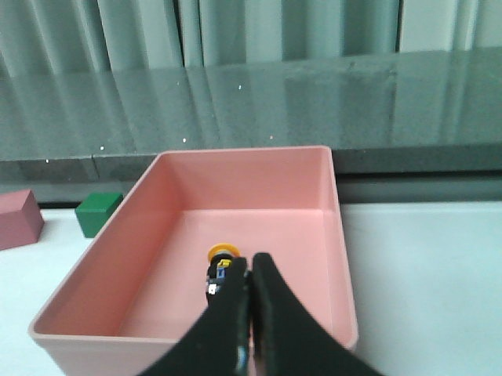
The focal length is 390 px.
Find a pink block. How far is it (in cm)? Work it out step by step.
Location: (21, 221)
Edge pixels: (21, 190), (21, 245)
Size in the image = 245 - 190 = 55 px
Real size: about 8.0 cm
Distance from the camera = focal length * real size / size in the image = 390 * 8.0 / 55 = 56.7 cm
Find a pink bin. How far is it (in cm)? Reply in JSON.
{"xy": [129, 299], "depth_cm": 42.5}
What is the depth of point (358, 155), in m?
0.529
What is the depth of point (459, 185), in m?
0.547
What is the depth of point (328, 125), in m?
0.612
